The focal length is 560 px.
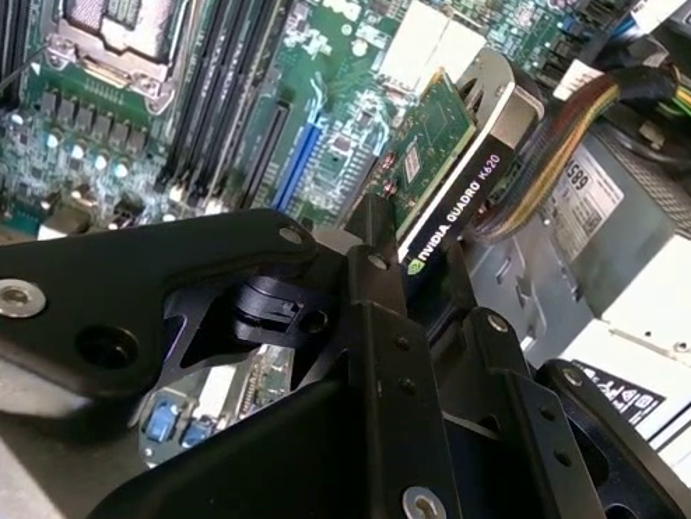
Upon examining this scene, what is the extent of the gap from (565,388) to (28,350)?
93 millimetres

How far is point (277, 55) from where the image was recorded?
30.7 cm

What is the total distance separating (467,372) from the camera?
0.357 ft

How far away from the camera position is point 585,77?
24.9cm

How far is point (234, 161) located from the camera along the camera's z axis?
34.1 cm

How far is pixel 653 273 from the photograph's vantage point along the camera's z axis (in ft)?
0.651

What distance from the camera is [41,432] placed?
65 millimetres

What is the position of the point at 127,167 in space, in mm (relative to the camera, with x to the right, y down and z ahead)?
(-131, -56, 345)

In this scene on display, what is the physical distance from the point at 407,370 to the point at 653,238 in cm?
15.7

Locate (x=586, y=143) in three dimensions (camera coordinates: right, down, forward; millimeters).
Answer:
(122, -59, 271)

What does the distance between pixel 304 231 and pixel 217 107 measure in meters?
0.235

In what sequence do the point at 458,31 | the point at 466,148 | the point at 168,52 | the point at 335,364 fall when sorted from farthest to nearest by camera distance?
the point at 168,52 → the point at 458,31 → the point at 466,148 → the point at 335,364

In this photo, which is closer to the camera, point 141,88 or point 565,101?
point 565,101

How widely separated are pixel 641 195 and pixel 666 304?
4.5 cm

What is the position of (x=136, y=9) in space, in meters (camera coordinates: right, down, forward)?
(-0.109, -0.132, 0.298)

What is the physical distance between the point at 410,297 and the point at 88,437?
3.42 inches

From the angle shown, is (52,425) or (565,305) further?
(565,305)

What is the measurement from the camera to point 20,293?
0.068 m

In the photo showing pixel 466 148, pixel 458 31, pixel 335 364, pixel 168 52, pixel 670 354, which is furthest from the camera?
pixel 168 52

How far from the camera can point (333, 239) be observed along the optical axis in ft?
0.417

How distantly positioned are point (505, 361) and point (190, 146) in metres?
0.270

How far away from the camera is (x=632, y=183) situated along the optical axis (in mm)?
223
